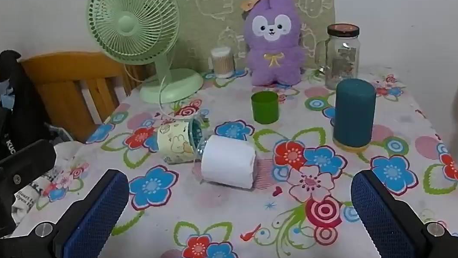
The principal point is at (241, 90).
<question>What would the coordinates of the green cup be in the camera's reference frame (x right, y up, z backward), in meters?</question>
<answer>(0.048, -0.011, -0.514)</answer>
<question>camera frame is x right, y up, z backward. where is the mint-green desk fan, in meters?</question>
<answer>(-0.212, 0.163, -0.481)</answer>
